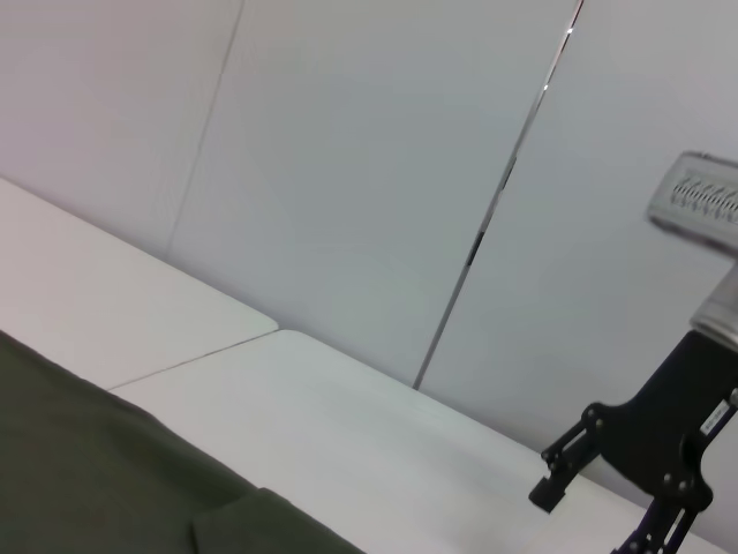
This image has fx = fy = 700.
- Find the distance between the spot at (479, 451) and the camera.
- 728 mm.
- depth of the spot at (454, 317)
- 811 mm.
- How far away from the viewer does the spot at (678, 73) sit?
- 706 mm.
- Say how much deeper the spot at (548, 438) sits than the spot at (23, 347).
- 205 mm.
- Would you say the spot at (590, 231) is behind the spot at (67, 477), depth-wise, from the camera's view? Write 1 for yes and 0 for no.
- 1
